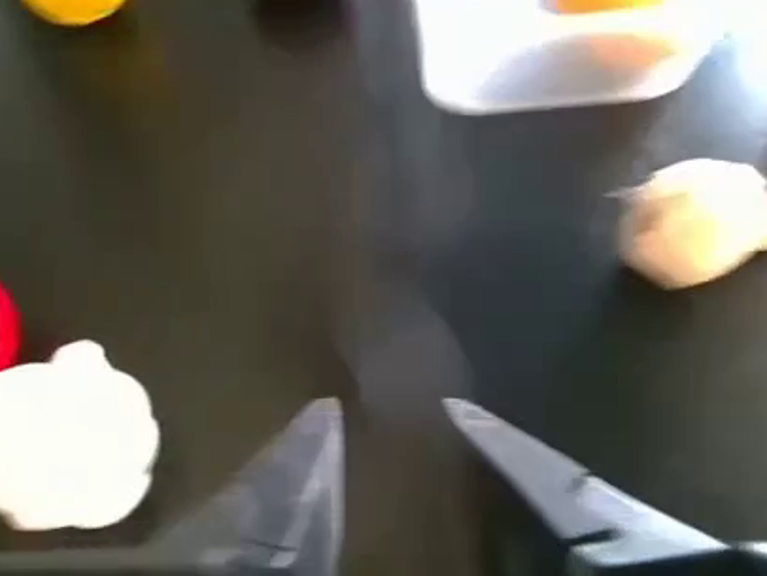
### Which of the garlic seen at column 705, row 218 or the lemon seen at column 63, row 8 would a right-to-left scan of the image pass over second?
The lemon.

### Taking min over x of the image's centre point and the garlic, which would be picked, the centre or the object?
The centre.

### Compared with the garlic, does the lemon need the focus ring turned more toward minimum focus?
No.

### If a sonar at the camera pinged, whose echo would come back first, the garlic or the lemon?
The garlic.

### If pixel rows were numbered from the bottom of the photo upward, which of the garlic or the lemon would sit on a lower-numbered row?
The garlic.

